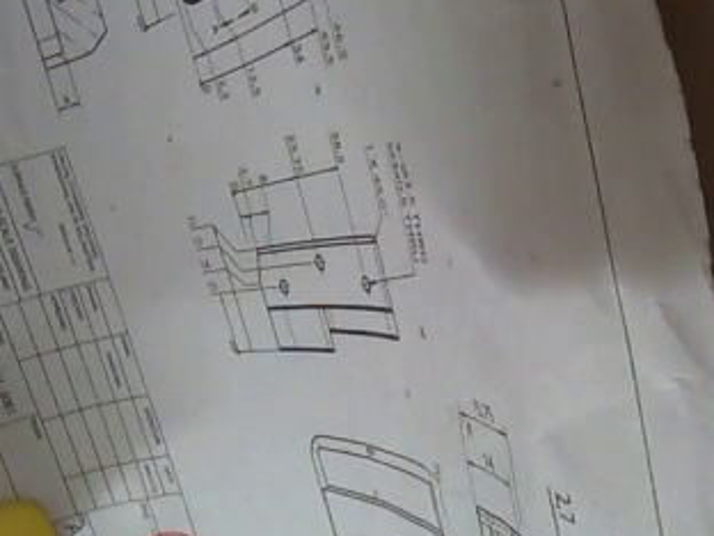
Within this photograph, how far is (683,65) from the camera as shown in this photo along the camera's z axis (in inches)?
3.65

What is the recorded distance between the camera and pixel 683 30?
92 mm

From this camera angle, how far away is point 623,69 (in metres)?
0.096

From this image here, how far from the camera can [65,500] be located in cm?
22.2

